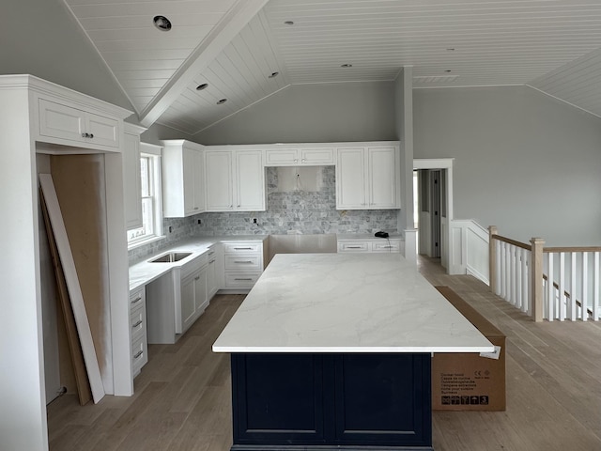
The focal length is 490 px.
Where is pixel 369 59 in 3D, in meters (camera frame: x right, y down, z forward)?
(0.90, -2.17, 6.48)

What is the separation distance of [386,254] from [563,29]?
3.08 m

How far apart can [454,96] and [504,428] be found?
602cm

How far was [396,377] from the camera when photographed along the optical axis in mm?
2629

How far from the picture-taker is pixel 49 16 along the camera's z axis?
11.4ft

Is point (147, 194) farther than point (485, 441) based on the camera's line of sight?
Yes

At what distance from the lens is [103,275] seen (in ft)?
12.1

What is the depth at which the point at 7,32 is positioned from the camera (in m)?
3.05

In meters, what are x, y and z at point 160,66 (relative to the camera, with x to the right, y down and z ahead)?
(-1.28, -1.45, 4.52)

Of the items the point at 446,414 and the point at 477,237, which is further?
the point at 477,237

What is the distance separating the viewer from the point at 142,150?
224 inches

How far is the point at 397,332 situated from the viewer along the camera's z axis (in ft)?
7.97

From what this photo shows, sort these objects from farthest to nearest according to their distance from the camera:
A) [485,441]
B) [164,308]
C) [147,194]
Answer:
[147,194] > [164,308] > [485,441]

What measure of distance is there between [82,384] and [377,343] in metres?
2.49

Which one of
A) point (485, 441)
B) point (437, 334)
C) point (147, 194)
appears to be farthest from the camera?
point (147, 194)

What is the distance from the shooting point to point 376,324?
257cm

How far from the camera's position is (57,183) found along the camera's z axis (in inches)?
144

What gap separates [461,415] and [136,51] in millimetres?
3854

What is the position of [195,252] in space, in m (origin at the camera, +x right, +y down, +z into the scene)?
(-1.28, 0.33, 6.04)

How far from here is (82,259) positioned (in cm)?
371

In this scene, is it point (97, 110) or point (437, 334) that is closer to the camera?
point (437, 334)

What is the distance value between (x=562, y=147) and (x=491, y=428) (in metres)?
6.30

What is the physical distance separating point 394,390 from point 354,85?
5.96 m
